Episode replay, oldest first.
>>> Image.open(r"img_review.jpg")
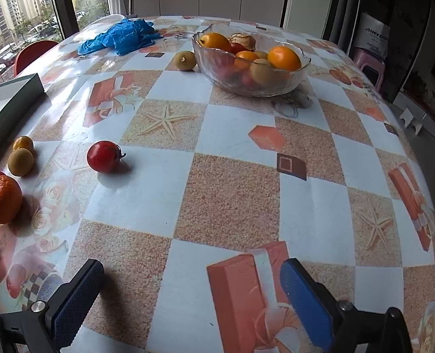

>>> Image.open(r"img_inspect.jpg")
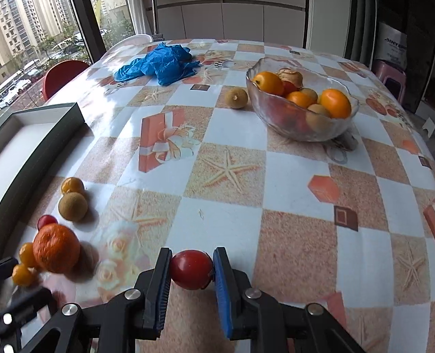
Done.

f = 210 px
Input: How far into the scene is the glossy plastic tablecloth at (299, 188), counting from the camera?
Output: about 16.7 centimeters
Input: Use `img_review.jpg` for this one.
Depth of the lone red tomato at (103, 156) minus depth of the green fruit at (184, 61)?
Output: about -9.0 centimeters
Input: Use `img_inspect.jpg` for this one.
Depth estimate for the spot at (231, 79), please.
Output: about 30.1 centimeters
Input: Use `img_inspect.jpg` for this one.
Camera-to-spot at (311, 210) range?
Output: about 15.3 centimeters
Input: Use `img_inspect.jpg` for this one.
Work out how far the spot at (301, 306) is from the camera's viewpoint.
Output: about 10.7 centimeters
